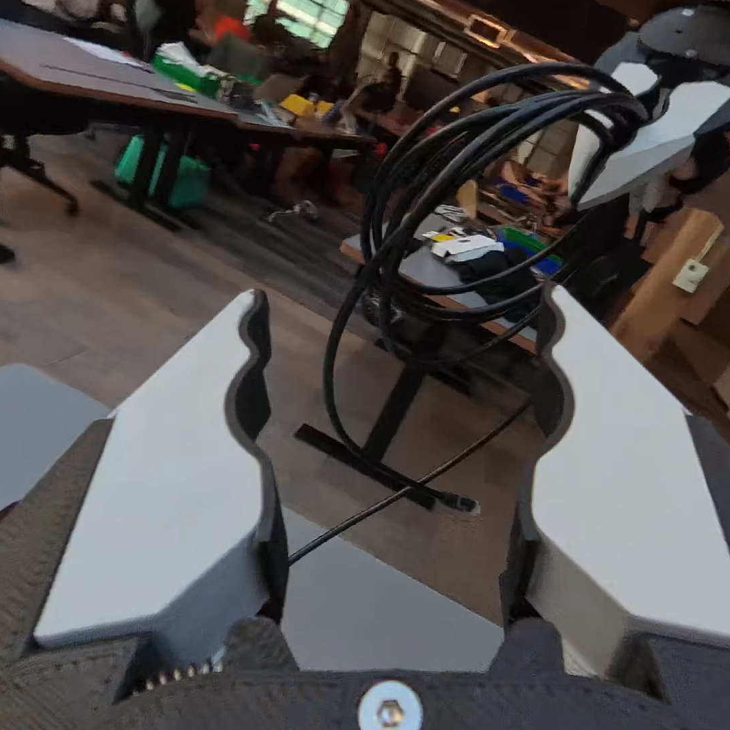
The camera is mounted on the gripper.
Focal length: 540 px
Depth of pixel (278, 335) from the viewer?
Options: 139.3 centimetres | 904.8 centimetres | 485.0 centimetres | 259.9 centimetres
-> 259.9 centimetres
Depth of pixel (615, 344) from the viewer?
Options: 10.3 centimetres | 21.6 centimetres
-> 10.3 centimetres
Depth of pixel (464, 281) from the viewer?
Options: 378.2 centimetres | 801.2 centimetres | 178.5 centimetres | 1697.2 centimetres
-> 178.5 centimetres
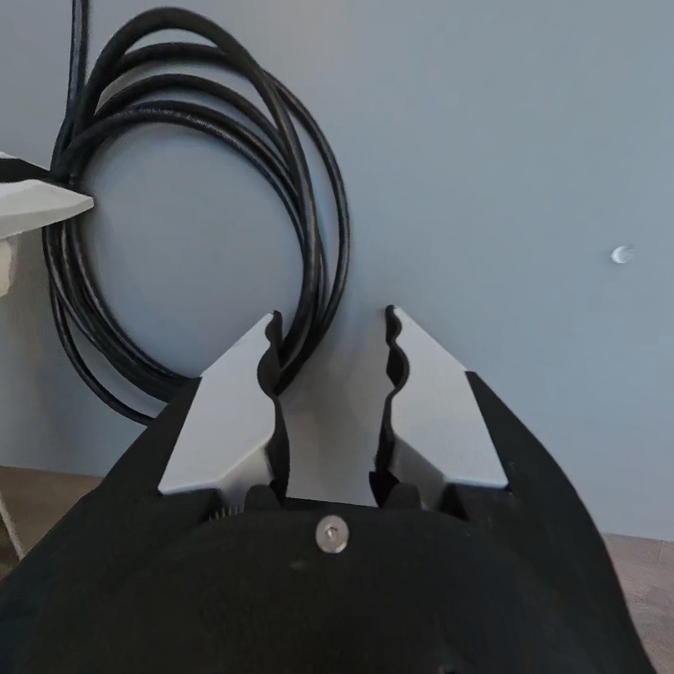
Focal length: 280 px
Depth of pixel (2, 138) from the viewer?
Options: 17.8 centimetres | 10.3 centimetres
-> 17.8 centimetres
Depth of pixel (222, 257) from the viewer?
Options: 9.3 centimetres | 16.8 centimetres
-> 16.8 centimetres
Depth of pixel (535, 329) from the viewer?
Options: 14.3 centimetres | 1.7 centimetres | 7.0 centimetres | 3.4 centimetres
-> 14.3 centimetres
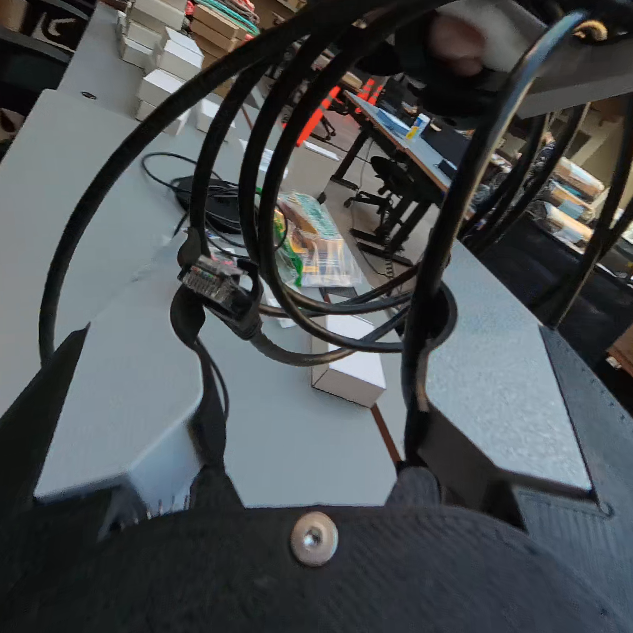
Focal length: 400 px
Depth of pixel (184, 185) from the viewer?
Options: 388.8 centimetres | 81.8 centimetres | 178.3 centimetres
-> 81.8 centimetres
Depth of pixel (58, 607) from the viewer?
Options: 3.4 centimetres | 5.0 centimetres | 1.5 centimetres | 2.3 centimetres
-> 5.0 centimetres
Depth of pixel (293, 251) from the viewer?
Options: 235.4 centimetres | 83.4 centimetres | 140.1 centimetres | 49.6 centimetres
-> 83.4 centimetres
